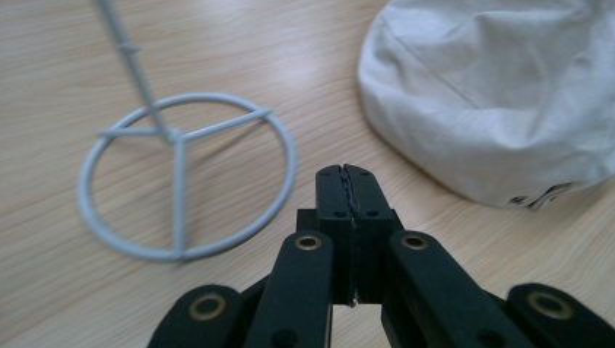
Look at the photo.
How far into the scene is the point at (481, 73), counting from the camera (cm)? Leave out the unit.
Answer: 21.6
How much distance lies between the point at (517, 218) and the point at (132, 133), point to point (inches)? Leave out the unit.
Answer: 10.1
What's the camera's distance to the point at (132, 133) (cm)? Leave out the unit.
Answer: 20.8
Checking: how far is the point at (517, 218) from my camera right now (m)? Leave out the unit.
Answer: 0.202
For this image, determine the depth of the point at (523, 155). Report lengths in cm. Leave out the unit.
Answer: 16.8
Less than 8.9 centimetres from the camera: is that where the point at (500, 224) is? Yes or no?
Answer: no
